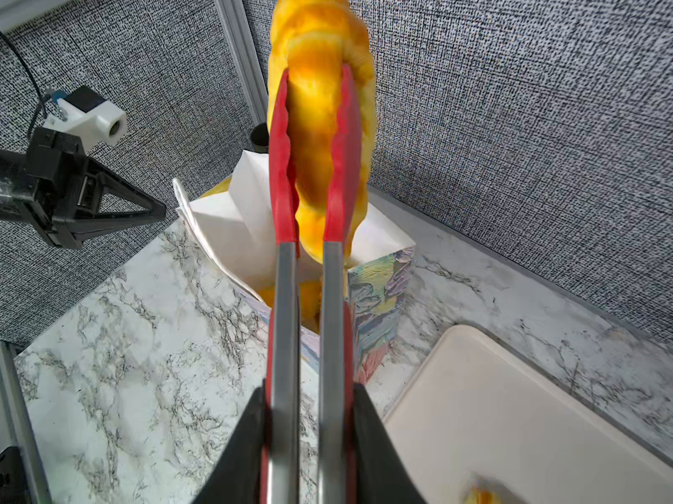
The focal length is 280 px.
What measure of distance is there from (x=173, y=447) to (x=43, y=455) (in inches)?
8.69

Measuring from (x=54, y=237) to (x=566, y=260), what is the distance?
0.63 m

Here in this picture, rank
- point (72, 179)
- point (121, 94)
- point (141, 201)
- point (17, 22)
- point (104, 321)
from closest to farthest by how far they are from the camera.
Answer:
point (72, 179) → point (141, 201) → point (17, 22) → point (121, 94) → point (104, 321)

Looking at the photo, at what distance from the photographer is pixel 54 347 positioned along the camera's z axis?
1.598ft

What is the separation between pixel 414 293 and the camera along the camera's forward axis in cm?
49.6

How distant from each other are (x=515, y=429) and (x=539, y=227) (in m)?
0.26

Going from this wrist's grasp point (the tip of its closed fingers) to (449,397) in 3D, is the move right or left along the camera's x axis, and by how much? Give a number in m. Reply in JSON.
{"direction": "right", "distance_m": 0.162}

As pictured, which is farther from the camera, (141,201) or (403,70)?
(403,70)

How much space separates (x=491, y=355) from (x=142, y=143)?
712 mm

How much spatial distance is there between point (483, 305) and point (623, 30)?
330 mm

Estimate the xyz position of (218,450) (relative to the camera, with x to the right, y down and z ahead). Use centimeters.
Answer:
(-17.1, 26.6, 39.5)

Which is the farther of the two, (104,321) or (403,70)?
(104,321)

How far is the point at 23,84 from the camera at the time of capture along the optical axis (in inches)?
14.60

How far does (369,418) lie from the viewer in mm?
81

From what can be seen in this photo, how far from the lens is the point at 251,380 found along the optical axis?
17.29 inches

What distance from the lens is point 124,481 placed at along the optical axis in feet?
1.25

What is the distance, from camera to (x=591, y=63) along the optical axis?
0.30 metres

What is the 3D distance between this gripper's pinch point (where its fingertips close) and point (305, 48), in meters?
0.13

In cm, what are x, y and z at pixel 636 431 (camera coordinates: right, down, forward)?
(35.2, 19.9, 38.6)

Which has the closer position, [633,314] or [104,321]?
[633,314]

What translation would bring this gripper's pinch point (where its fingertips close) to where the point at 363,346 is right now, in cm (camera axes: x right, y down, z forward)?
(4.1, 6.0, 26.3)

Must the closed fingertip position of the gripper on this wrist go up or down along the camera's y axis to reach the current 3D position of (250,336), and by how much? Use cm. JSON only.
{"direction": "down", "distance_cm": 8.6}

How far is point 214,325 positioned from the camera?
0.49 metres

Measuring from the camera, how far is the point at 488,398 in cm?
40.9

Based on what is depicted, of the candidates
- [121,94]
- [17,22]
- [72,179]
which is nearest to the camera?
[72,179]

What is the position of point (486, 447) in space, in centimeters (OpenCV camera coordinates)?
(18.3, 22.7, 38.2)

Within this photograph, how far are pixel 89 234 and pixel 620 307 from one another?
2.209ft
